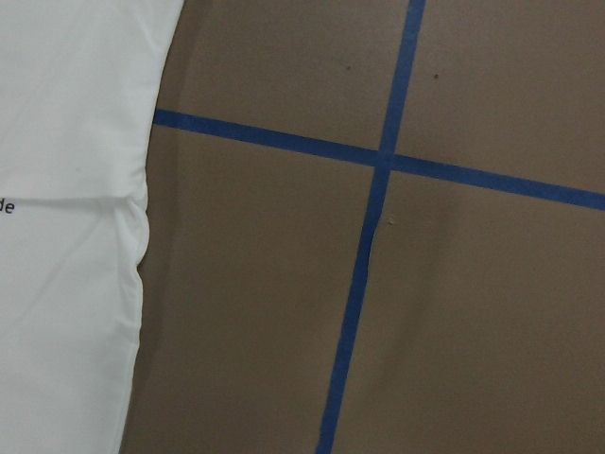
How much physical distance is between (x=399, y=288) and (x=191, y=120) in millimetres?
168

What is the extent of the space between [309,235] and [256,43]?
0.124 metres

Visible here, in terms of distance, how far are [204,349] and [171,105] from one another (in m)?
0.154

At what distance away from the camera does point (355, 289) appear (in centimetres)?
27.5

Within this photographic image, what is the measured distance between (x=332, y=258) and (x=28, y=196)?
191 mm

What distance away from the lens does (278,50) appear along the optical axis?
272 millimetres

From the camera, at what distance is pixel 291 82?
0.273m

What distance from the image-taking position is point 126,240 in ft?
0.866

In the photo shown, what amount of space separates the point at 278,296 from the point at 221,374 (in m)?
0.061

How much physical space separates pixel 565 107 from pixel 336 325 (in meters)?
0.199

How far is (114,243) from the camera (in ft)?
0.872

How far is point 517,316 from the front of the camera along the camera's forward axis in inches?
10.87

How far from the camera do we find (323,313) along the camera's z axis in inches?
10.85

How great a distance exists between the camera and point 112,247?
266 mm

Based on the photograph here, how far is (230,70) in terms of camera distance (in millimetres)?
273

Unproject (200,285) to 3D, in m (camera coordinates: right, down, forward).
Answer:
(-0.065, 0.037, 0.275)

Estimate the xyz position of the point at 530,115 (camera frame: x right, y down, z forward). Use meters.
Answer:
(0.142, -0.069, 0.273)

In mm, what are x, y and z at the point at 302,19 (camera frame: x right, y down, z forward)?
(0, -128, 272)
